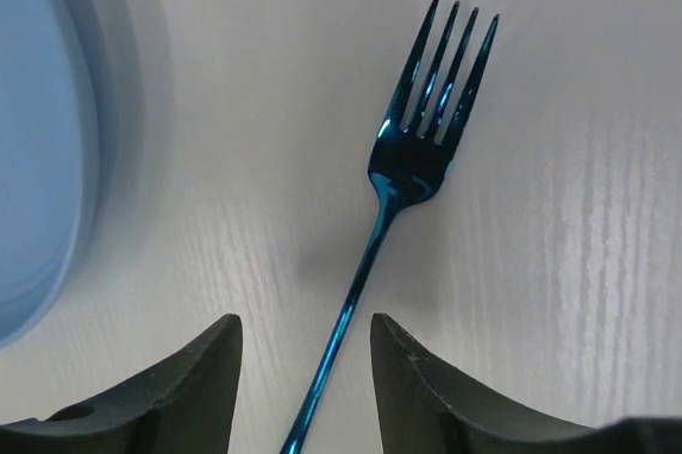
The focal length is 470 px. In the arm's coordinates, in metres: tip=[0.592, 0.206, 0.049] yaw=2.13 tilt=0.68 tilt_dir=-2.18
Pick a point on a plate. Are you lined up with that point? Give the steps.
Plate: pixel (16, 118)
Where the gripper would land if lowered vertically: (322, 301)
Offset right in the image ≈ -0.118 m
Offset up in the image ≈ 0.063 m
Image right, in the arm's axes = (cos(yaw), sin(yaw)) = (cos(2.13), sin(2.13)) = (-0.531, 0.848)
Image up, in the arm's axes = (-sin(yaw), cos(yaw)) = (-0.848, -0.531)
Move = offset right · image right + offset up · image up = -0.118 · (-0.531, 0.848) + 0.063 · (-0.848, -0.531) = (0.009, -0.134) m
New position = tip + move = (0.592, 0.206) + (0.009, -0.134) = (0.601, 0.072) m
Distance to move = √(0.009² + (-0.134)²) = 0.134 m
Lined up (within 0.02 m)? 0.134 ≥ 0.02, so no
